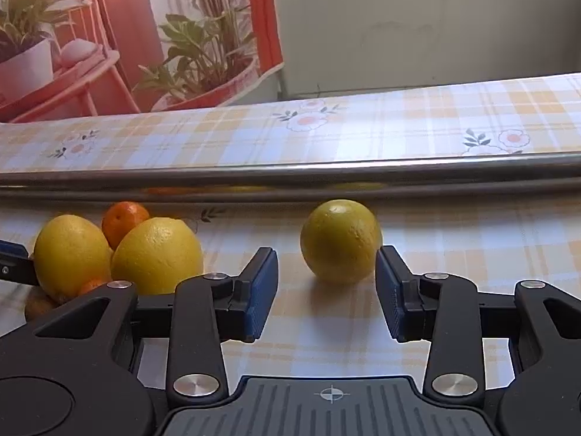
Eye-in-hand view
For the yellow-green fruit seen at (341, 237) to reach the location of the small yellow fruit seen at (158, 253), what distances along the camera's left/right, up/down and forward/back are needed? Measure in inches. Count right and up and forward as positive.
(-4.0, -0.4, -0.2)
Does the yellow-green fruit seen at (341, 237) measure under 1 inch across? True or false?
false
